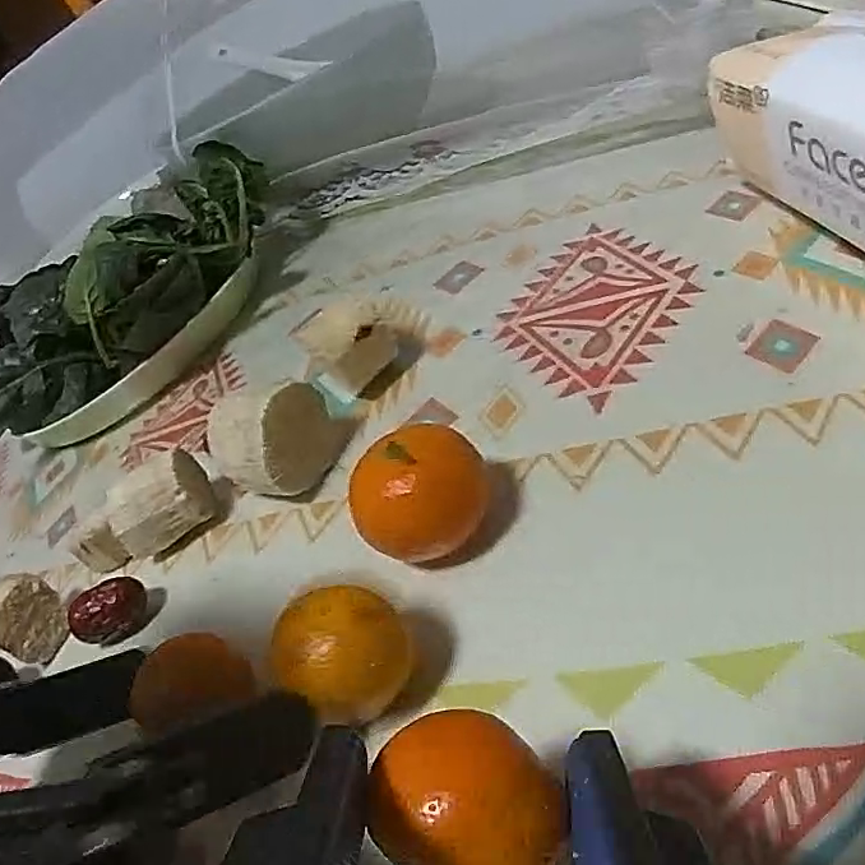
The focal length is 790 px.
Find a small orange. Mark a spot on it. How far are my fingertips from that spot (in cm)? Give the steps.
Where the fingertips would meet: at (464, 762), depth ≈ 12.9 cm
Small orange: at (340, 642), depth ≈ 16.1 cm
Ahead = object depth - fingertip depth = 16.1 - 12.9 = 3.2 cm
Right of the fingertips ≈ -2.5 cm
Down from the fingertips ≈ -1.7 cm
Distance = sqrt(ahead^2 + right^2 + down^2) = sqrt(3.2^2 + (-2.5)^2 + (-1.7)^2) = 4.4 cm
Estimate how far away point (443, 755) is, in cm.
11.4
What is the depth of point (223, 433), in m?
0.238
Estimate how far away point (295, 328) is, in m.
0.332
